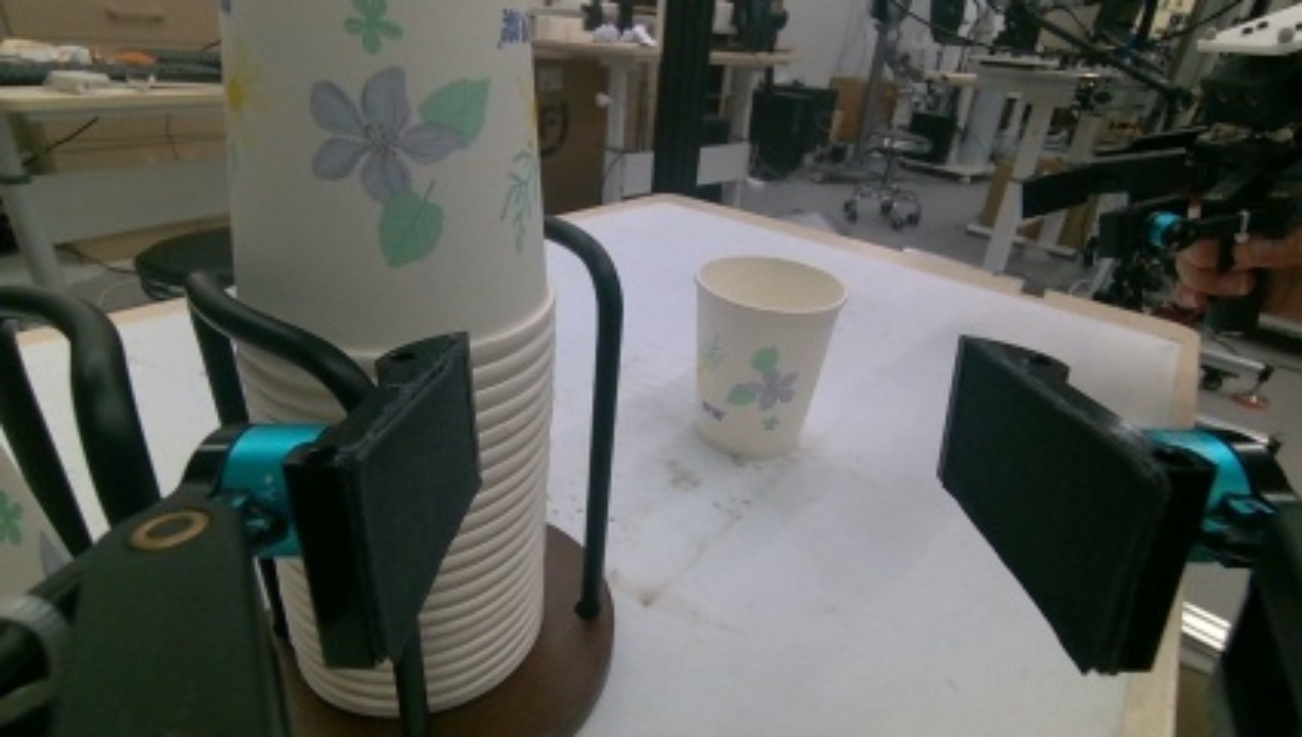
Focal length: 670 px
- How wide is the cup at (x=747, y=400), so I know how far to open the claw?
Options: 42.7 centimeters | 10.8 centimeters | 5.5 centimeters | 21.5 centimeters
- 5.5 centimeters
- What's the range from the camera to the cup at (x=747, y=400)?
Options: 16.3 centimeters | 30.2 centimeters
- 30.2 centimeters
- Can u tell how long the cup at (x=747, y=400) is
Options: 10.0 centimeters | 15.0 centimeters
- 10.0 centimeters
